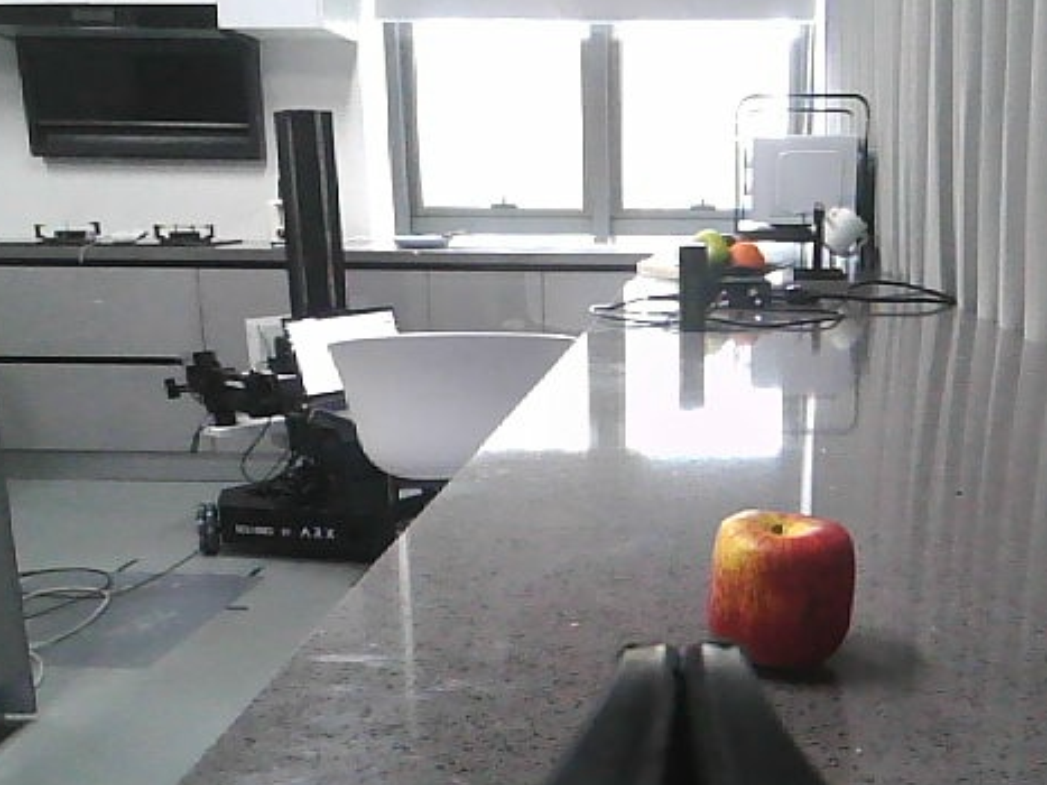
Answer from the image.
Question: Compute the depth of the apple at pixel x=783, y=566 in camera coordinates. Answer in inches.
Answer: Around 19.1 inches

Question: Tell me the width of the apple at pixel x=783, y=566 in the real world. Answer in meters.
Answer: Around 0.063 meters

